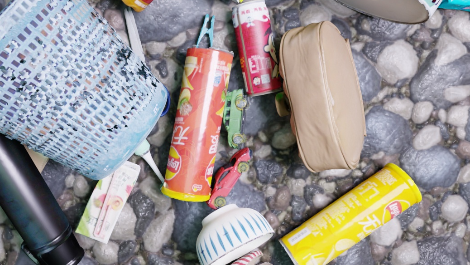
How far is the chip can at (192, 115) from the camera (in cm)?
60.2
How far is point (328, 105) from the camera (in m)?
0.540
